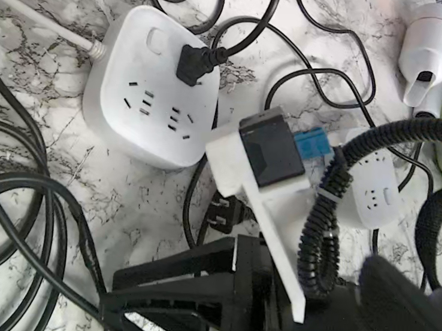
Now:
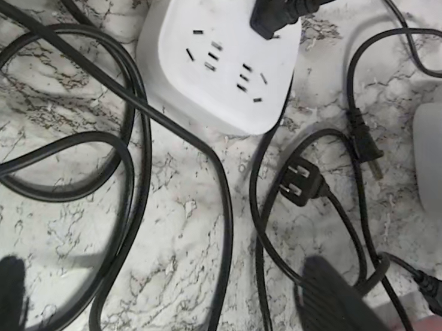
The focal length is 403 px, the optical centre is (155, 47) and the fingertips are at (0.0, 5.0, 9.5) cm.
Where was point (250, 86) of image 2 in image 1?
[179, 126]
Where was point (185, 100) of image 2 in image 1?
[125, 141]
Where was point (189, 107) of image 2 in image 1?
[129, 147]
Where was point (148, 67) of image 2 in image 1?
[93, 117]
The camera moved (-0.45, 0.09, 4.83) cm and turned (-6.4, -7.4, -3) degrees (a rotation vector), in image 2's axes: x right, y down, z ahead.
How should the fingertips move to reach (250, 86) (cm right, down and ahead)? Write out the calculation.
Match in image 1: (179, 126)
Lens distortion: small
Corrected for the turn = (179, 126) rotated by (6.4, 7.4, 3) degrees = (228, 83)
Shift in x = 228 - 250 = -22 px
Pixels from centre = 228 - 155 = 73 px
Depth = (focal length * move right - pixels from centre * move ahead) / shift = (403 * (-0.45) - 73 * 4.83) / (-22) = (-181.35 - 352.59) / (-22) = -533.94 / (-22) = 24.3 cm
Right of the camera ~ 5.7 cm
Down from the camera ~ 2.2 cm
From the fingertips = (right, down, depth) - fingertips = (5.7, 2.2, 24.3) - (0.0, 5.0, 9.5) = (5.7, -2.8, 14.8) cm
Between the fingers? no
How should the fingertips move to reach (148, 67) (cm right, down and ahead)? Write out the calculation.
Match in image 1: (93, 117)
Lens distortion: small
Corrected for the turn = (93, 117) rotated by (6.4, 7.4, 3) degrees = (144, 69)
Shift in x = 144 - 148 = -4 px, too small to triangulate
Depth ~ 22.1 cm
Right of the camera = (x - centre x) * depth / focal length = (148 - 155) * 22.1 / 403 = -0.4 cm
Down from the camera = (y - centre y) * depth / focal length = (67 - 47) * 22.1 / 403 = 1.1 cm
From the fingertips = (right, down, depth) - fingertips = (-0.4, 1.1, 22.1) - (0.0, 5.0, 9.5) = (-0.4, -3.9, 12.6) cm
Between the fingers? no
